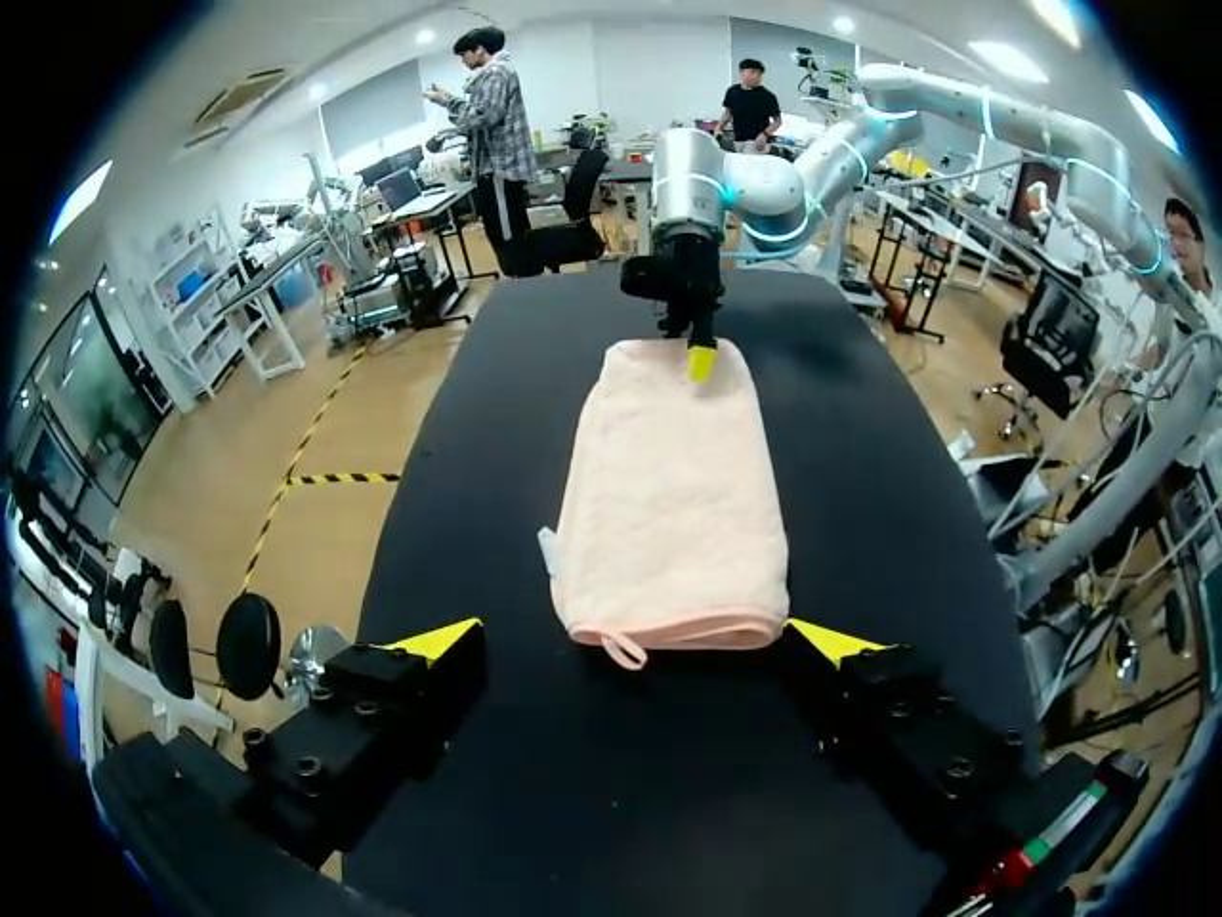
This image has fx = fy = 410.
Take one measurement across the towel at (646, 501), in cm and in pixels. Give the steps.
Actual size ≈ 19.2 cm
Edges: (559, 517), (774, 480)
Size in the image = sqrt((774 - 559)^2 + (517 - 480)^2) = 218 px
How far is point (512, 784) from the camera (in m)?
0.23
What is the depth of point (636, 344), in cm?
47.8
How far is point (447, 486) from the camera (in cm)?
40.1
